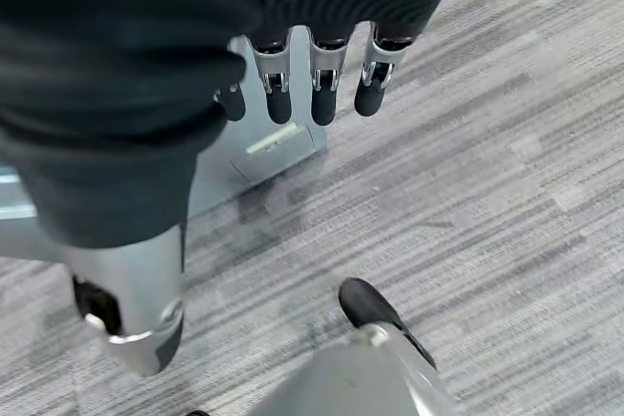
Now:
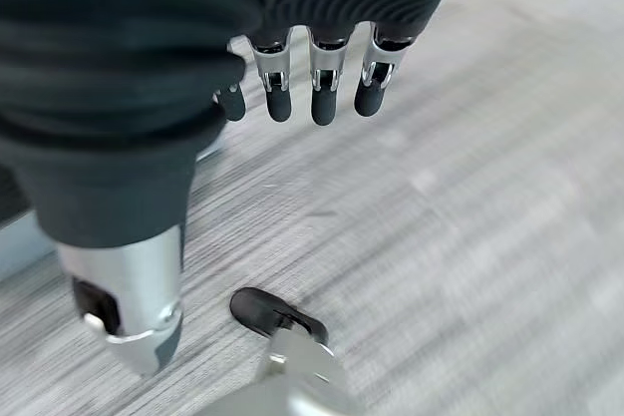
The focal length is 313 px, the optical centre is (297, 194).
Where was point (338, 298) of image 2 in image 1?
[454, 324]
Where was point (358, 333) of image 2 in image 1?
[479, 370]
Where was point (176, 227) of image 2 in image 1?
on the gripper
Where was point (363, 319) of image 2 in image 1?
[485, 354]
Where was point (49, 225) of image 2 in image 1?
on the gripper
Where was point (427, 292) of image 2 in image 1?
[570, 332]
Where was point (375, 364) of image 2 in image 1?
[501, 411]
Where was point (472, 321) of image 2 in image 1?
out of view
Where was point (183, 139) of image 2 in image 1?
on the gripper
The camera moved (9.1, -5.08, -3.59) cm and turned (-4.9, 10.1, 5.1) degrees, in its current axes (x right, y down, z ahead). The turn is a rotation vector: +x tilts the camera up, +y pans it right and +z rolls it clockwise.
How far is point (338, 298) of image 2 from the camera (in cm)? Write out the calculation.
In image 1: (454, 324)
Lens distortion: small
With the camera's turn undone = (454, 324) rotated by (4.9, -10.1, -5.1) degrees = (395, 275)
Disparity in x = 395 − 338 = 57 px
Pixels from centre = 395 − 297 = 98 px
Depth = (focal length × move right − pixels from centre × move ahead) / disparity = (313 × 9.1 − 98 × (-3.59)) / 57 = (2848.3 − (-351.82)) / 57 = 3200.12 / 57 = 56.1 cm
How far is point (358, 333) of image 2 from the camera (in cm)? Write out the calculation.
In image 1: (479, 370)
Lens distortion: small
With the camera's turn undone = (479, 370) rotated by (4.9, -10.1, -5.1) degrees = (418, 312)
Disparity in x = 418 − 358 = 60 px
Pixels from centre = 418 − 297 = 121 px
Depth = (focal length × move right − pixels from centre × move ahead) / disparity = (313 × 9.1 − 121 × (-3.59)) / 60 = (2848.3 − (-434.39)) / 60 = 3282.69 / 60 = 54.7 cm
